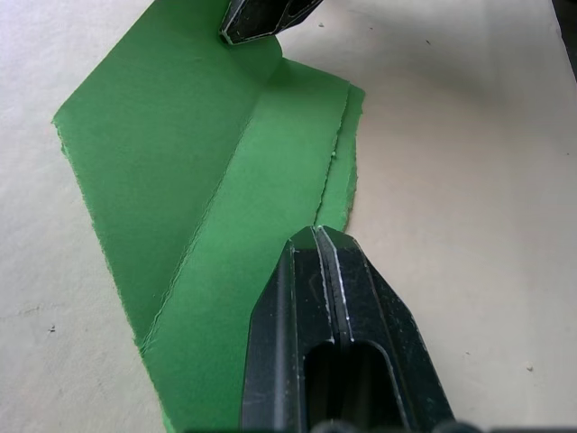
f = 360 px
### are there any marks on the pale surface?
yes, it has a few small dark specks scattered on it.

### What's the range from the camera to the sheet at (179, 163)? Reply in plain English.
The camera sees the sheet at (179, 163) at a depth of 9.9 centimeters.

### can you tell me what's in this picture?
a folded piece of green paper with rough edges lies on a pale surface, with the black gripper fingers reaching in over it.

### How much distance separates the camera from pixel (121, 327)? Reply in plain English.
In camera coordinates, pixel (121, 327) has a depth of 8.3 centimeters.

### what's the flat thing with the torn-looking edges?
it's a piece of green paper or thin card.

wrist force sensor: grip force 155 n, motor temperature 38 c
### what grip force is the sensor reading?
the grip force reads 155 n.

